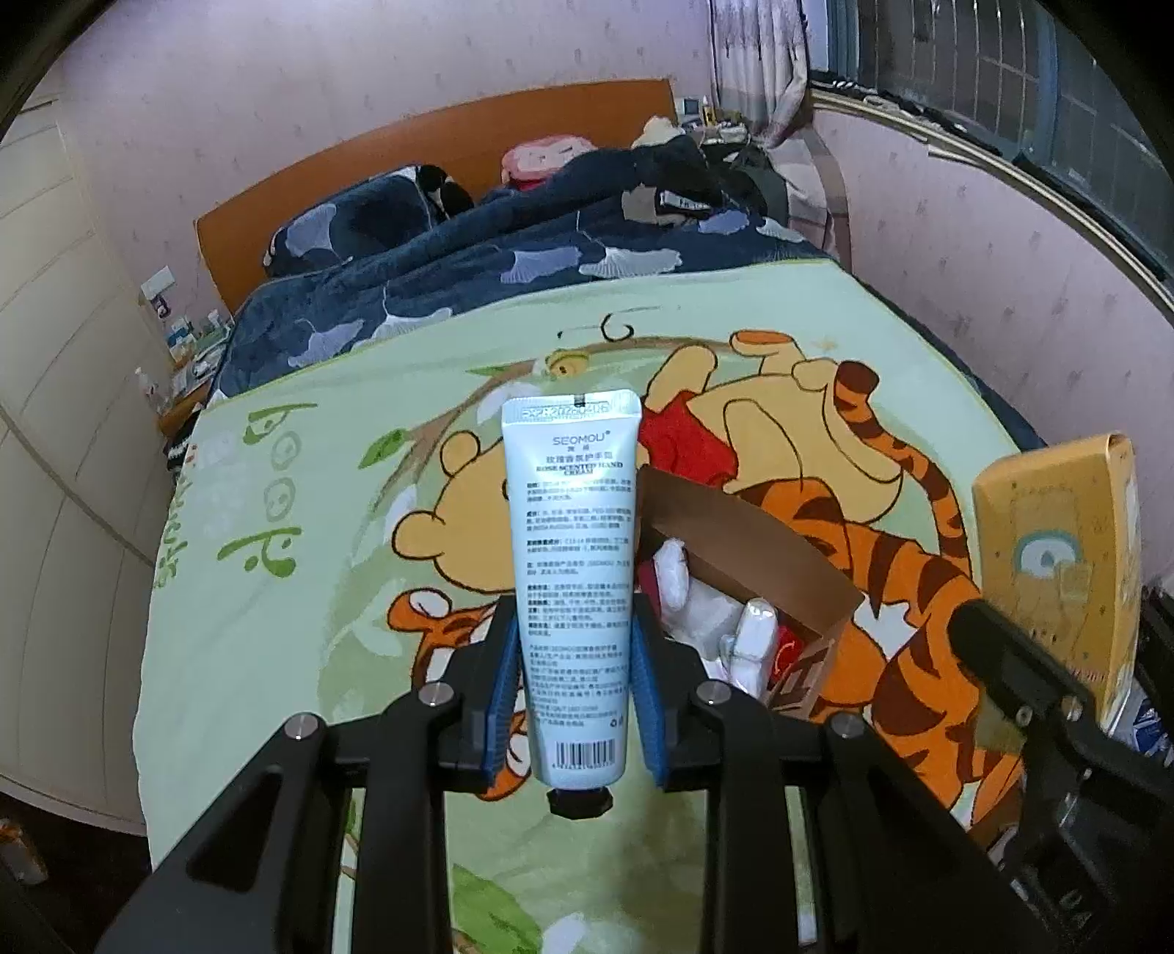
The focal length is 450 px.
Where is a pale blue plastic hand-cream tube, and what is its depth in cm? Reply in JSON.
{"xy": [571, 580], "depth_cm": 10.6}
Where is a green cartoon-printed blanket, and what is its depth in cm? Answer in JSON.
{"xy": [308, 588], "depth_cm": 54.5}
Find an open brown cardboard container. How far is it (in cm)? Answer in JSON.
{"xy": [761, 580], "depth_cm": 39.8}
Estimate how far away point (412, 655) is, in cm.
48.2
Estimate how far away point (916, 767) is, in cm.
31.6
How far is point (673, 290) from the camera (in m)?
0.857
